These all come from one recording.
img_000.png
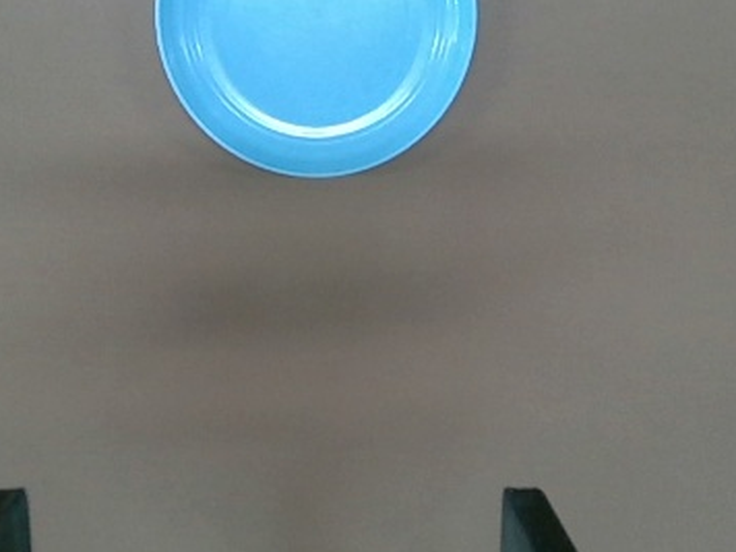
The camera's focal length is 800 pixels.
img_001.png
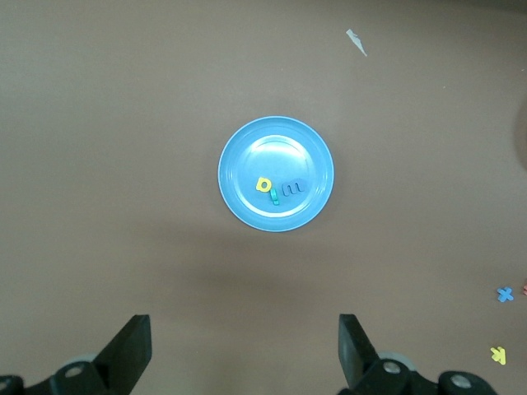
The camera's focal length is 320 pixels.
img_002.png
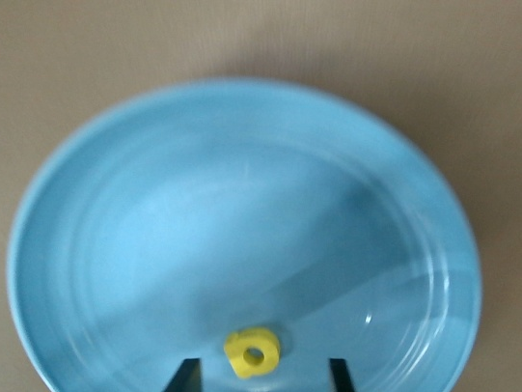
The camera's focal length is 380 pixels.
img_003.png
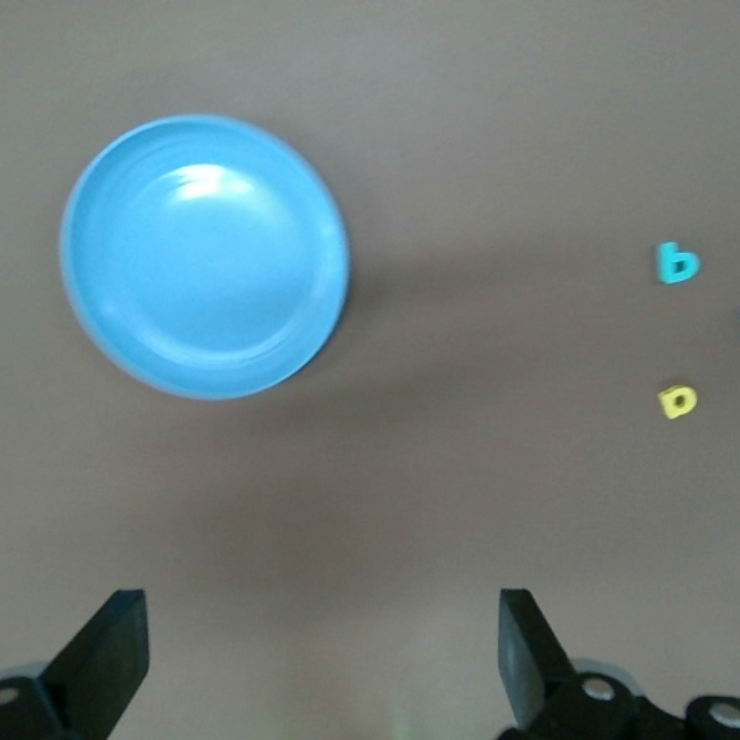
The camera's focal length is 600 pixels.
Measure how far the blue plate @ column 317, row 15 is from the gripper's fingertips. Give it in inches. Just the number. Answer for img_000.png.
15.3
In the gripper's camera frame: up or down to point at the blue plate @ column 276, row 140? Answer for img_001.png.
up
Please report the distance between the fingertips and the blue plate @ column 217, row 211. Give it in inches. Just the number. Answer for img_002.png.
3.0
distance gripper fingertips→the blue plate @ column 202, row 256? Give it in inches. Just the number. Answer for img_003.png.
12.9
